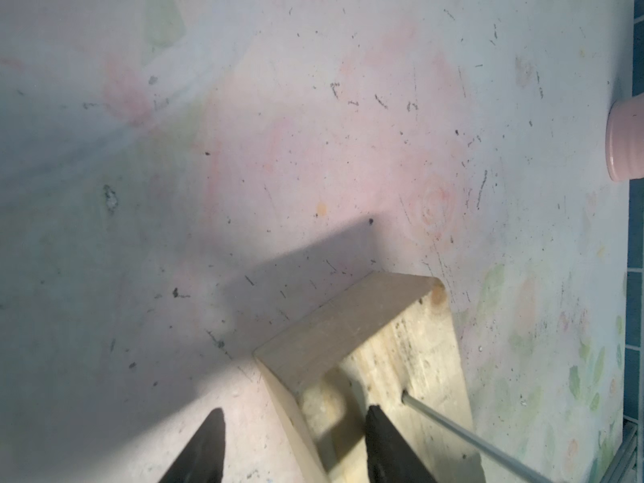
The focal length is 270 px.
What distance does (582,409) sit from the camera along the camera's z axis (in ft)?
1.171

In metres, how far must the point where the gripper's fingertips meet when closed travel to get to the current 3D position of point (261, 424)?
0.031

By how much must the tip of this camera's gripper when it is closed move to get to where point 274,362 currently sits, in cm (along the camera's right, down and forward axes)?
(-0.8, -1.4, 0.6)

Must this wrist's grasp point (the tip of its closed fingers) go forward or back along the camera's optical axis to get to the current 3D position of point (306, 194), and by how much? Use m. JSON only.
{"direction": "forward", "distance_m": 0.032}

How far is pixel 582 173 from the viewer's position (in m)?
0.322

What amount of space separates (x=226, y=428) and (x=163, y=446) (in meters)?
0.023

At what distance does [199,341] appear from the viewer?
0.316 ft

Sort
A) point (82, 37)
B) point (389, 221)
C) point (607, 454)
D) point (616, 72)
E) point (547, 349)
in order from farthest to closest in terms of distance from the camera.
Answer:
1. point (607, 454)
2. point (616, 72)
3. point (547, 349)
4. point (389, 221)
5. point (82, 37)

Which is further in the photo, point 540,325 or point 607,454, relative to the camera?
point 607,454

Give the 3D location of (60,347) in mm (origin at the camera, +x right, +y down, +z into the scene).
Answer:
(-81, 30, 73)

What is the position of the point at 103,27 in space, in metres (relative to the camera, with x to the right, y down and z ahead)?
(-0.068, -0.062, 0.081)

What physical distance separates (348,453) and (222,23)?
0.149m

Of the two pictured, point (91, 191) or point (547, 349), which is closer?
point (91, 191)

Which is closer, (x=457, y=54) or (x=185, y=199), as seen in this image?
(x=185, y=199)

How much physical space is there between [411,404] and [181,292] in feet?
0.304

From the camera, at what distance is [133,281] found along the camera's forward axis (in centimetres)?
8.4

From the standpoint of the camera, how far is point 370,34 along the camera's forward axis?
14.4 centimetres

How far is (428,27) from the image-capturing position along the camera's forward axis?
0.557ft

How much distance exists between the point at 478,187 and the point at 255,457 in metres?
0.207

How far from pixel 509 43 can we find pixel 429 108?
10.9cm

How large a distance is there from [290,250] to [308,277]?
0.015 meters

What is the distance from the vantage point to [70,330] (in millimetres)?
75

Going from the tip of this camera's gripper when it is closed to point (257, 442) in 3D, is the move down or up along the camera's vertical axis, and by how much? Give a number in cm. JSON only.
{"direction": "down", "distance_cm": 2.4}

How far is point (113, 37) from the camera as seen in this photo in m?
0.082

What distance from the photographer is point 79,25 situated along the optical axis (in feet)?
0.254

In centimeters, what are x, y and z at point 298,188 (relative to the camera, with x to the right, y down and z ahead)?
(-1.1, -2.2, 12.1)

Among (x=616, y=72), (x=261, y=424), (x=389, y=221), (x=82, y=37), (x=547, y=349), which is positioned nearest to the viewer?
(x=82, y=37)
